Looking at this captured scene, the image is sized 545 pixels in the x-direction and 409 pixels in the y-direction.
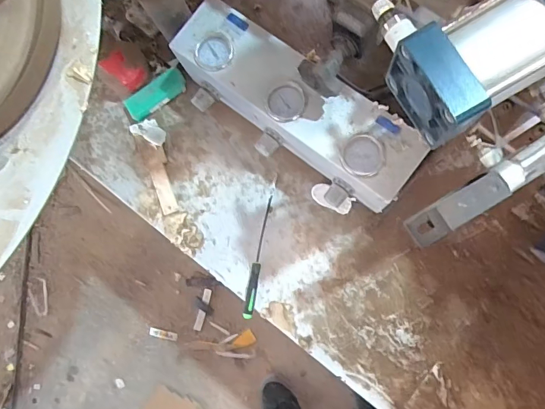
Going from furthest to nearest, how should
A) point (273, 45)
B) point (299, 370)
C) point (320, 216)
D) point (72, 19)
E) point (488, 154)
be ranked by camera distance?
point (299, 370), point (320, 216), point (273, 45), point (72, 19), point (488, 154)

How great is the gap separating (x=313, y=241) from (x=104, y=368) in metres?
0.949

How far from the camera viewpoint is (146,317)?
1.293m

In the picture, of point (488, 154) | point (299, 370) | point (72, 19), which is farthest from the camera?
point (299, 370)

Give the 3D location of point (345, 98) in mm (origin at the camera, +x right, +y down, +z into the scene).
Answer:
(99, -145, 578)

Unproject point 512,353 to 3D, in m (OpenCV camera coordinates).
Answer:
(0.352, 0.218, 0.622)

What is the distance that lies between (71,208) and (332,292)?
1025mm

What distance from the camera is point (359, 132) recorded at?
570mm

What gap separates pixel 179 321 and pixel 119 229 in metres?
0.352

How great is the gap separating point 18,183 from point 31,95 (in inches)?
3.37

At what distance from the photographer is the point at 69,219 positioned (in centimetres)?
137.2

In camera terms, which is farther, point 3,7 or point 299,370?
point 299,370

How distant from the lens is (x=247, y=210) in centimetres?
70.0

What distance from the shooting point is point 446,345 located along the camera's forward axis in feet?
2.084

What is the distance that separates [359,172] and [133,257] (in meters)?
0.969

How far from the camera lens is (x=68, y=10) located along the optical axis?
0.417 metres

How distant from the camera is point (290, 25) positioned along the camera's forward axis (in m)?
0.727

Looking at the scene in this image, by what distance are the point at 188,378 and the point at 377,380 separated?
0.785m

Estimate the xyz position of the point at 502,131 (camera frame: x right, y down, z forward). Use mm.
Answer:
(348, -110, 641)

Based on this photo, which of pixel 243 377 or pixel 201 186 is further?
pixel 243 377

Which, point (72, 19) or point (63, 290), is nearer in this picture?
point (72, 19)

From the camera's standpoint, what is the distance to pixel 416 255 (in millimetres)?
659

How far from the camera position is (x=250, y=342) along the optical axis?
128.8 centimetres
